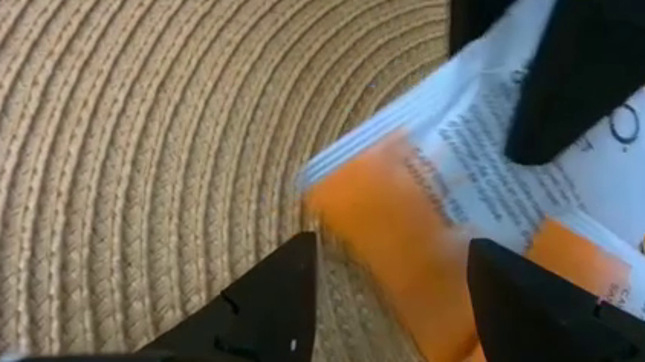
The point at (587,187) is at a depth of 109 mm.
Measured from the camera, the farther of the point at (554,254) and the point at (286,350) is the point at (554,254).
The photo places the point at (405,72) at a depth of 135 mm.
The distance from the camera to the point at (90,133) is 103 mm.
